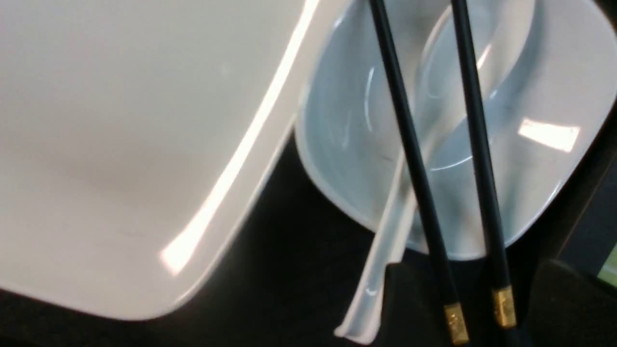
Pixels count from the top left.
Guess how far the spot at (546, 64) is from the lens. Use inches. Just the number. 8.0
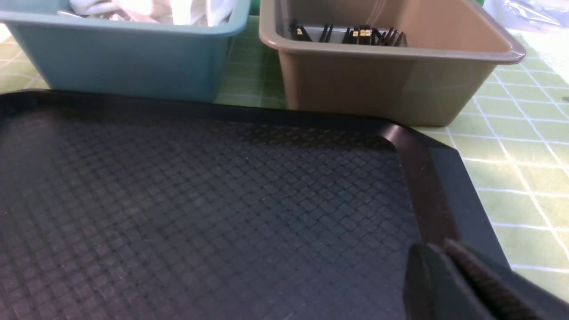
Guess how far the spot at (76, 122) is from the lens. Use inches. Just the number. 14.9
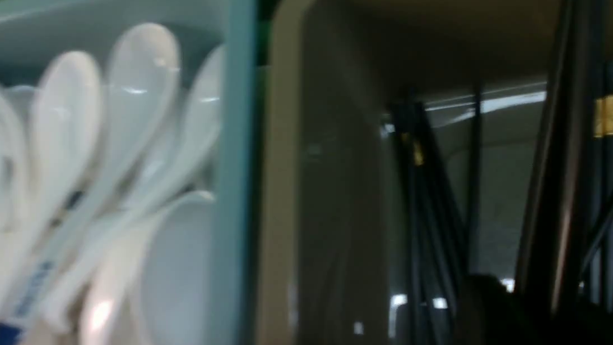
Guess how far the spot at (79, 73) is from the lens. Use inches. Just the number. 10.1
